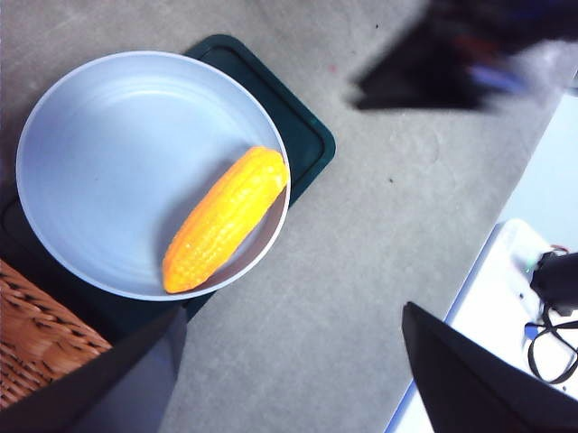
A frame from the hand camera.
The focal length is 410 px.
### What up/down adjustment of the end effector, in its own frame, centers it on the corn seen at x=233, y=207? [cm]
Shift 2.9 cm down.

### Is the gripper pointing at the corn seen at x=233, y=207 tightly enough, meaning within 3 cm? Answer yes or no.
no

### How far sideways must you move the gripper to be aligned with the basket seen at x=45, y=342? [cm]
It comes to 15.6 cm to the left.

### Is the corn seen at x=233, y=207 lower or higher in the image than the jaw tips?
In the image, the corn seen at x=233, y=207 appears higher than the jaw tips.

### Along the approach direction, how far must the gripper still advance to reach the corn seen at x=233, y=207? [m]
The corn seen at x=233, y=207 is 0.183 m ahead.

